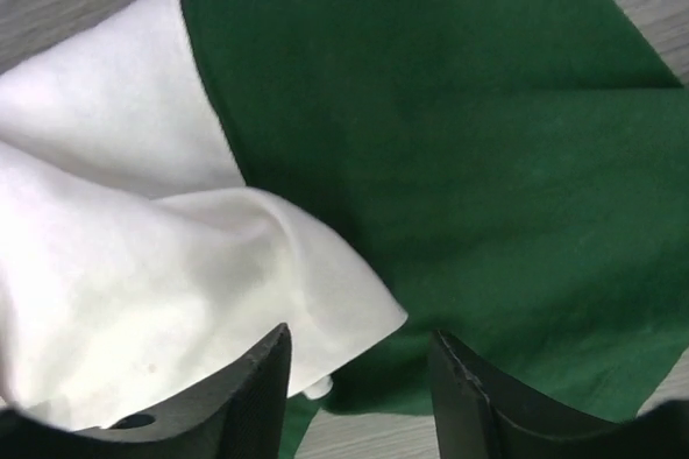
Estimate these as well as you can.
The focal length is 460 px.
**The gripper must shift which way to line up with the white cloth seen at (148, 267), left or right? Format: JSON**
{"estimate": "left"}

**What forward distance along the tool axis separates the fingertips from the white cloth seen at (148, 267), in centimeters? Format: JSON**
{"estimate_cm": 1.4}

